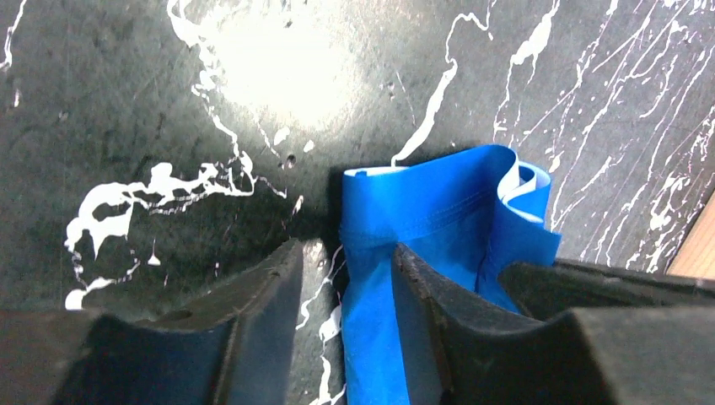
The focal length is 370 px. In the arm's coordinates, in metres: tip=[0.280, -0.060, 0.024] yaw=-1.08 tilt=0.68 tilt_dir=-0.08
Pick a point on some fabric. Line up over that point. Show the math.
Fabric: at (458, 206)
Going straight down, the gripper lands at: (339, 243)
Offset right in the picture ≈ 0.057 m
Offset up in the picture ≈ 0.011 m
Picture right, in the arm's axes = (cos(yaw), sin(yaw)) = (cos(-1.08), sin(-1.08)) = (0.471, -0.882)
Picture up, in the arm's axes = (-sin(yaw), cos(yaw)) = (0.882, 0.471)
Move = offset right × picture right + offset up × picture up = 0.057 × (0.471, -0.882) + 0.011 × (0.882, 0.471) = (0.037, -0.045) m
Target = tip + move = (0.280, -0.060) + (0.037, -0.045) = (0.317, -0.105) m
Distance to move = √(0.037² + (-0.045)²) = 0.058 m
Lined up before moving (within 0.02 m)? 0.058 ≥ 0.02, so no
